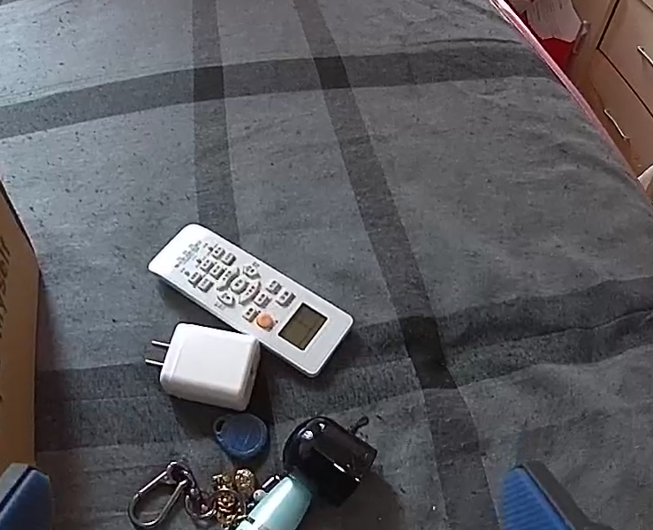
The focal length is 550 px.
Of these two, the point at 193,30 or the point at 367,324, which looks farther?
the point at 193,30

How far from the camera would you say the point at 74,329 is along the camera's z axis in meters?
0.33

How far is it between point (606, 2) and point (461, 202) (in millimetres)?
1047

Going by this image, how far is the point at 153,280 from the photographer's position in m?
0.35

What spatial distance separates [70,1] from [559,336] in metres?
0.66

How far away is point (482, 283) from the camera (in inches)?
14.22

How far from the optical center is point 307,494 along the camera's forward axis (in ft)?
0.88

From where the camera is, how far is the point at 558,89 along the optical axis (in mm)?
506

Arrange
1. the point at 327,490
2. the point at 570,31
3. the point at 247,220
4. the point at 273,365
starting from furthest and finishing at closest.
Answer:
the point at 570,31
the point at 247,220
the point at 273,365
the point at 327,490

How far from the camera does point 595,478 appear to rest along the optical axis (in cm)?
28.1

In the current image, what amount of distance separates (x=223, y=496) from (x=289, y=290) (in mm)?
134

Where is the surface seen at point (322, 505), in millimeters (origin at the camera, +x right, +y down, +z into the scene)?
(0, 130, 274)

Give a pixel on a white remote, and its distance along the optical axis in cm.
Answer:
[252,299], 33.6 cm

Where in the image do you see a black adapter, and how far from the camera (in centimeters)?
(329, 449), 26.3 centimeters

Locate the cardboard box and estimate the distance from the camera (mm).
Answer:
[0, 333], 263 mm

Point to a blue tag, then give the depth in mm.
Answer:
(238, 435), 296 mm

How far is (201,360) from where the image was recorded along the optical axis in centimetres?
30.1

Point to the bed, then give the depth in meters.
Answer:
(468,193), 0.416 meters

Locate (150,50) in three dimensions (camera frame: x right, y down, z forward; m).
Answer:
(-0.176, -0.224, 0.511)

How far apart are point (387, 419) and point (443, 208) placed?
17.5cm

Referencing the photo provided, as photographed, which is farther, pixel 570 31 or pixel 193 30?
pixel 570 31

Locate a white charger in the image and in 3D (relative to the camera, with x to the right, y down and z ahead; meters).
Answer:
(207, 365), at (-0.067, 0.057, 0.300)

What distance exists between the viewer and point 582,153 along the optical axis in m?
0.44
